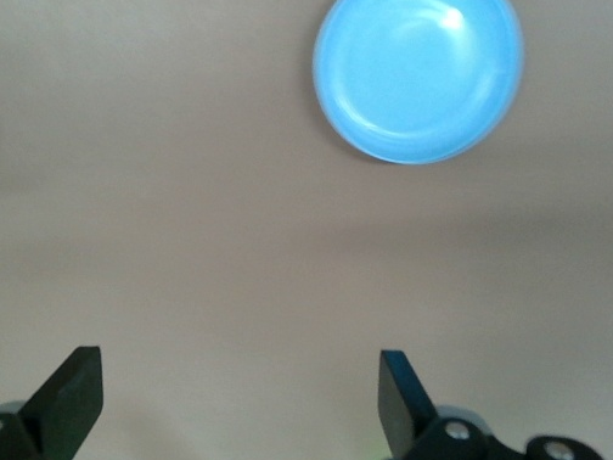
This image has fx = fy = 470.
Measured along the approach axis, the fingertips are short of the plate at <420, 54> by 337 mm.
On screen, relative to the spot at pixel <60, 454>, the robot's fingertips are higher.
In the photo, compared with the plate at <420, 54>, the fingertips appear lower.
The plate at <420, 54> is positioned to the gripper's right.
